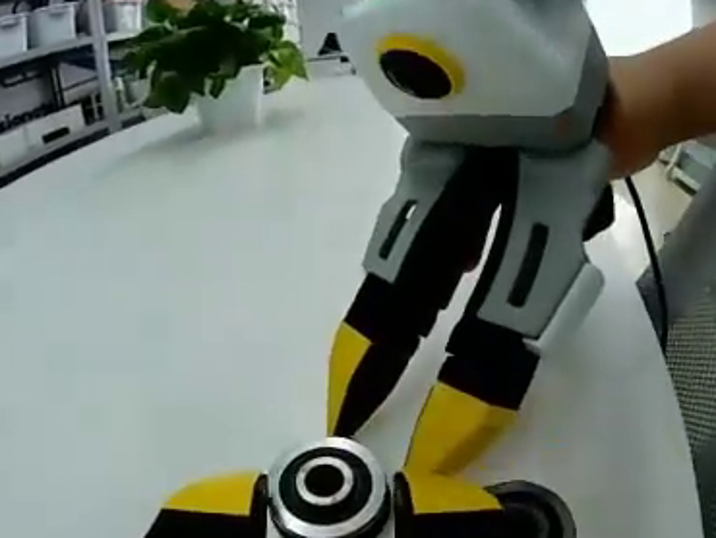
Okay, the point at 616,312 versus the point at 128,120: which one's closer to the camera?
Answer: point at 616,312
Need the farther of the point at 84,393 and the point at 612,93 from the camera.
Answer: point at 84,393
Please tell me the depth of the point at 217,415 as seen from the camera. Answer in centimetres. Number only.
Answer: 17.3
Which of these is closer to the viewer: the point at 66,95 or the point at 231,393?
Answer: point at 231,393
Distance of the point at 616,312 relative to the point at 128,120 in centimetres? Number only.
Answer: 272.4
